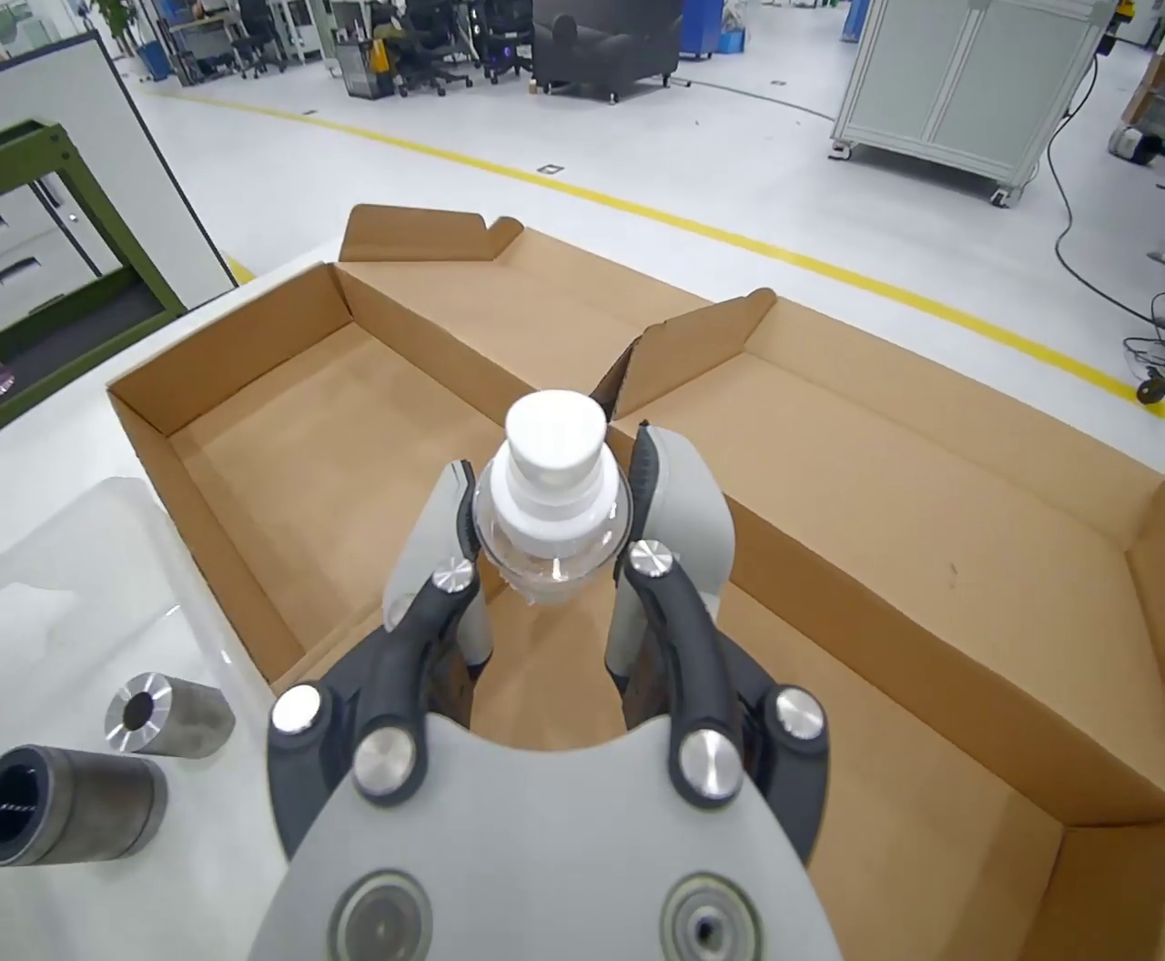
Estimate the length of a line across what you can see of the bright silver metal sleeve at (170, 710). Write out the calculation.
True span ≈ 4.1 cm
Edges: (166, 756), (174, 677)
Apparent span = √((174 − 166)² + (756 − 677)²) = 79 px
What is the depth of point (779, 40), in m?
4.517
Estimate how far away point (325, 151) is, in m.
2.680
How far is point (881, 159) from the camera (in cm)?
227.7
